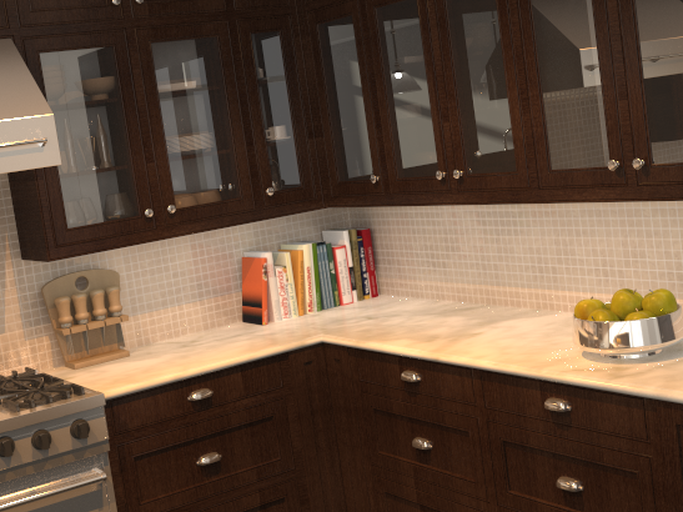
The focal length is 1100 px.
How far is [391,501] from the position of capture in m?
3.97

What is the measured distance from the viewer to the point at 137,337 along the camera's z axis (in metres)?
4.36

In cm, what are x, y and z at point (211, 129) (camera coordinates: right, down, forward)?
(-50, -49, 419)

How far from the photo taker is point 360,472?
160 inches

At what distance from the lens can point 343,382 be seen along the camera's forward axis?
4056 mm

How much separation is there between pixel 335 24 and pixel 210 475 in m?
1.76

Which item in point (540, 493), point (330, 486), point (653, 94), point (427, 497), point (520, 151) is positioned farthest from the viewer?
point (330, 486)

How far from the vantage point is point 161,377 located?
12.3 ft

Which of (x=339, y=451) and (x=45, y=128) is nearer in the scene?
(x=45, y=128)

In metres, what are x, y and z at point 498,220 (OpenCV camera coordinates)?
(0.58, -0.13, 4.12)

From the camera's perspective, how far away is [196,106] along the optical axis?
416cm

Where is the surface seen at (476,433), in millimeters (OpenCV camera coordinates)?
(419, 556, 3492)

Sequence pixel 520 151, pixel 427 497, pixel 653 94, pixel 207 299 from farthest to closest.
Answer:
1. pixel 207 299
2. pixel 427 497
3. pixel 520 151
4. pixel 653 94

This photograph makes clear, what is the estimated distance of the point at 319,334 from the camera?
413 centimetres

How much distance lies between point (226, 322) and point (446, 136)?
133 cm

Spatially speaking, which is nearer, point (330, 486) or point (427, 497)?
point (427, 497)

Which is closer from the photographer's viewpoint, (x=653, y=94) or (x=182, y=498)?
(x=653, y=94)

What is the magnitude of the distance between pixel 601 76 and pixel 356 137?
1.25 metres

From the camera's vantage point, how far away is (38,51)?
3793mm

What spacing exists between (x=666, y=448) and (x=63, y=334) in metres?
2.20

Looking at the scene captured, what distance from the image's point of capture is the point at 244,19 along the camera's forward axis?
4.25 meters

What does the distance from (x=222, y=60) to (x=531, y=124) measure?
4.33 ft

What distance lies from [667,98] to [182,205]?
1.85 meters
